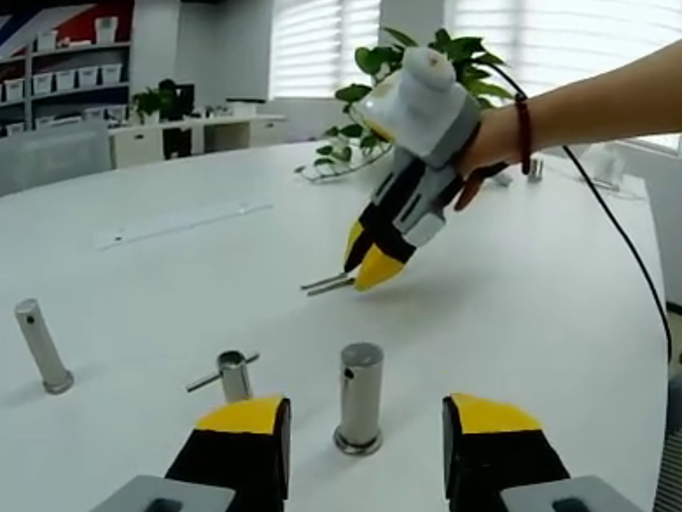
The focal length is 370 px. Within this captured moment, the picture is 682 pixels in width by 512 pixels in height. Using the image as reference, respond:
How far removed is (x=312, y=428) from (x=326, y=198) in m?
0.491

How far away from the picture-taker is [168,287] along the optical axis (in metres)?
0.336

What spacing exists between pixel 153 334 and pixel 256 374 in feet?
0.328

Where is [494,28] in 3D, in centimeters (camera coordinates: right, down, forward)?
(104.9, -157.5, 205.7)

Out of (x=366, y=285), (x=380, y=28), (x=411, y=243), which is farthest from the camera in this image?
(x=380, y=28)

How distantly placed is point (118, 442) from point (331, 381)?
0.144m

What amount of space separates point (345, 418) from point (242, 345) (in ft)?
0.385

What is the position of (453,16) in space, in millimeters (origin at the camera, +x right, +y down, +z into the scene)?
(820, -1777, 2238)

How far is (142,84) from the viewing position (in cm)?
428.9

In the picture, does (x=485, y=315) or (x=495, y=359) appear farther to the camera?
(x=485, y=315)

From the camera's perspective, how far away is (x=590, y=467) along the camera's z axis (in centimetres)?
15.2

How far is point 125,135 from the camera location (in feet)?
7.929

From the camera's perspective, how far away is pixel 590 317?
0.982ft

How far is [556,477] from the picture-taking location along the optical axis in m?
0.061

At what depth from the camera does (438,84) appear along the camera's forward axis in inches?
8.72

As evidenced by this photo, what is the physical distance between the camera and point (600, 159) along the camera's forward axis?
3.437 ft

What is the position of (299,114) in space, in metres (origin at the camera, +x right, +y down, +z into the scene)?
(-0.449, -1.500, 3.722)

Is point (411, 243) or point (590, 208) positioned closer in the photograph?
point (411, 243)

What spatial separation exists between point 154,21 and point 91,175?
4.956 metres

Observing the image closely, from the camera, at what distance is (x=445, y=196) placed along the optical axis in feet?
0.900

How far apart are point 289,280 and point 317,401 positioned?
0.163m

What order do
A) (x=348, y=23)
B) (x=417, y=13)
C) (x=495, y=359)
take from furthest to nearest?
(x=348, y=23)
(x=417, y=13)
(x=495, y=359)

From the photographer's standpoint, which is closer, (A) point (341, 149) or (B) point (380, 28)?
(A) point (341, 149)
